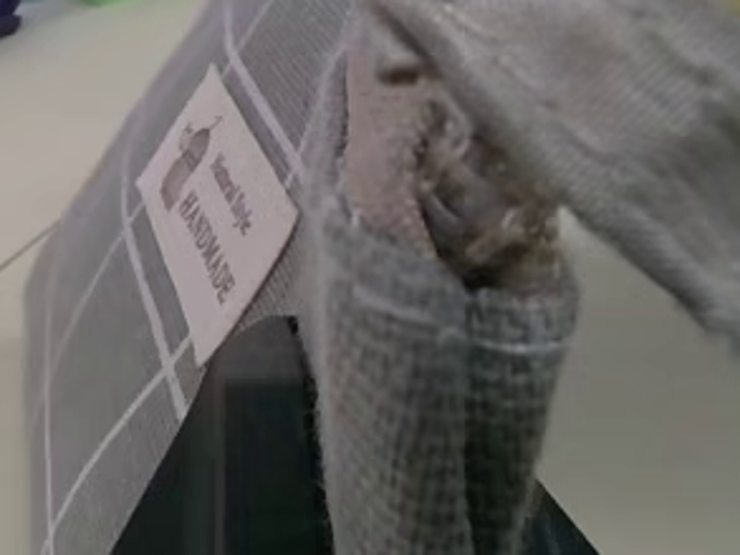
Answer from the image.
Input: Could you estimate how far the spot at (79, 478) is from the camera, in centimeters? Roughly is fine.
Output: About 16 centimeters.
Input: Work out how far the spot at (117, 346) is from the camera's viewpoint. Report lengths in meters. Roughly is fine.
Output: About 0.16 meters.
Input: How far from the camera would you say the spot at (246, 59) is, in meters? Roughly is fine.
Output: About 0.15 meters.
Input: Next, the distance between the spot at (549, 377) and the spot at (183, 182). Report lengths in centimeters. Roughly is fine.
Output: About 10 centimeters.
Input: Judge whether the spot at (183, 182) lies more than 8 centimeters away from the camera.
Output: Yes.
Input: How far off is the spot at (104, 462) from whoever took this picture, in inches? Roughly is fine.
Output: About 6 inches.
